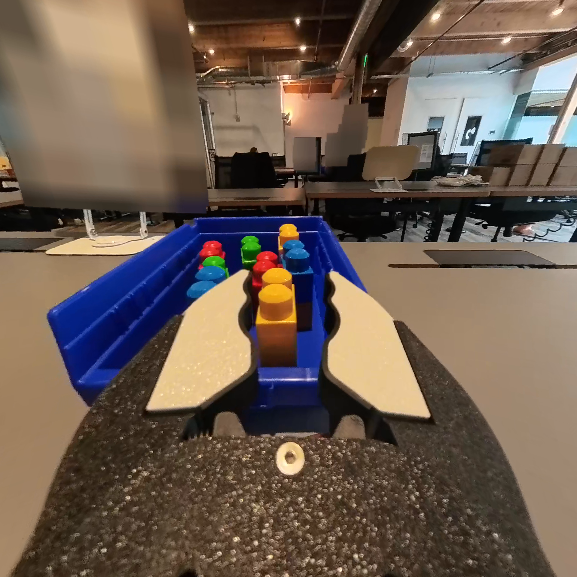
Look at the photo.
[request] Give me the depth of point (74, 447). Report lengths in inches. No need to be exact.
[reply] around 2 in
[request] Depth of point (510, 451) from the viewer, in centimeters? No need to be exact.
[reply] around 19 cm
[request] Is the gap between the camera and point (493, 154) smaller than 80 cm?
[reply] no
